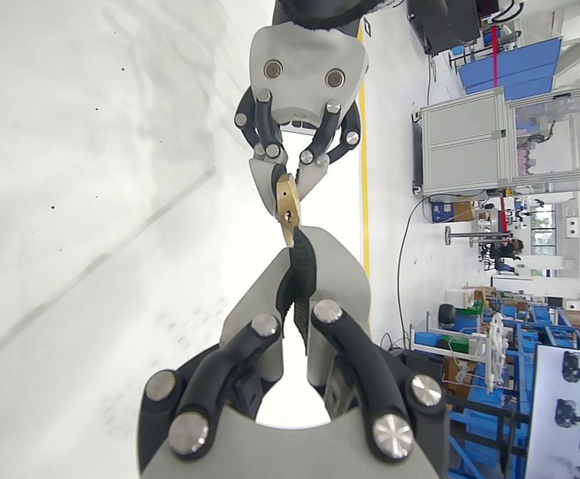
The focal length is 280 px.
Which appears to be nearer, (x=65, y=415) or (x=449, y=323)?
(x=65, y=415)

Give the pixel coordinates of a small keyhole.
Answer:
[287, 219]

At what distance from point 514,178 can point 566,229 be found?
471.2 centimetres

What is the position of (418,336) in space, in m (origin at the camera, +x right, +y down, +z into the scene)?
(1.406, 1.054, 2.935)

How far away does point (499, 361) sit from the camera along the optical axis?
254.6 cm

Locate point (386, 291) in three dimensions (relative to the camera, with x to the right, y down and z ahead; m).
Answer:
(0.853, 0.453, 2.394)

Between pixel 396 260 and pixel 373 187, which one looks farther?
pixel 396 260

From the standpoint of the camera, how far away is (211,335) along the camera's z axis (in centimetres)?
27.8

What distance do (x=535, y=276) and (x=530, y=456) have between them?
5639mm

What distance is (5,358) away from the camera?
0.160 m

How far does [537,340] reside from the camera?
388.2 cm

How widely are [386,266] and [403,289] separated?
0.510 metres

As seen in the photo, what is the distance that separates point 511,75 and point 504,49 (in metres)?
0.640

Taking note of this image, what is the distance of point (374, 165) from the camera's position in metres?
2.240

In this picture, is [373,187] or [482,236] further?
[482,236]

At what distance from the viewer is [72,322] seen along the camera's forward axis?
191mm

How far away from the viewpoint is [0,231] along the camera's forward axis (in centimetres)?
16.5

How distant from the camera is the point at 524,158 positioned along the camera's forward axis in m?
2.536
